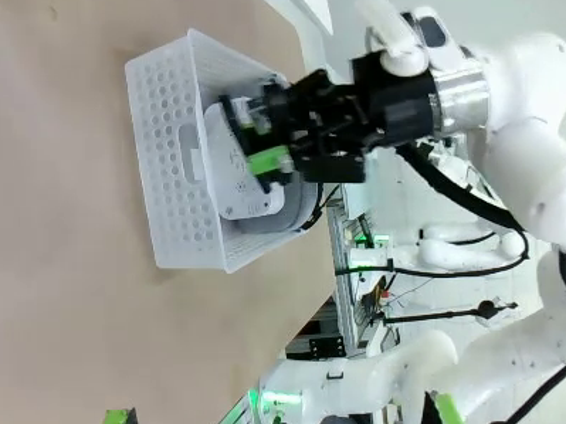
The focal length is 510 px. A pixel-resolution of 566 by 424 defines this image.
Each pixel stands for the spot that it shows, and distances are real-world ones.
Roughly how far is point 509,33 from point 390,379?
308.1 cm

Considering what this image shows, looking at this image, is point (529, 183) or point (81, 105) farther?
point (529, 183)

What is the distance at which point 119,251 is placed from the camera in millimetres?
410

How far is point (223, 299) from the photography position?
1.917 feet

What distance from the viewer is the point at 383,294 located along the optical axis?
2476mm

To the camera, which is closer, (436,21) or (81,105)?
(81,105)

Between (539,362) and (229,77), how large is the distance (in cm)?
53.4

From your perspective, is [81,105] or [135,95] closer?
[81,105]

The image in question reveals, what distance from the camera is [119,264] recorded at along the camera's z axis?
0.41 meters

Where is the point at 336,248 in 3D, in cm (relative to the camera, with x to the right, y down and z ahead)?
(21.0, 14.1, 198.6)

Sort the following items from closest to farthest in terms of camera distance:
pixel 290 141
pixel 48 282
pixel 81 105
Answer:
pixel 48 282 → pixel 81 105 → pixel 290 141

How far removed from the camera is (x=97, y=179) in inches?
15.46

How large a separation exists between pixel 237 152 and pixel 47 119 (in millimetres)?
259

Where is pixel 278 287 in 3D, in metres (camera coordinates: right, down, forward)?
(-0.006, 0.114, 0.776)

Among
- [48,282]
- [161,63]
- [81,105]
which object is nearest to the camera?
[48,282]

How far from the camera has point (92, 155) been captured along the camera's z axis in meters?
0.39

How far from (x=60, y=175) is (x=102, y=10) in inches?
6.83

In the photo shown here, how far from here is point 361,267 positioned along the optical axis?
6.530 feet

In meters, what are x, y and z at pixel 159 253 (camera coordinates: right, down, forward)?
(-0.112, 0.037, 0.458)

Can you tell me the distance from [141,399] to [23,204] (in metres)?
0.20

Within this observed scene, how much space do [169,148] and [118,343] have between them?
172mm

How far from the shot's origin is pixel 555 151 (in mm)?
451

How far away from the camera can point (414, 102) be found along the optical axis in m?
0.44
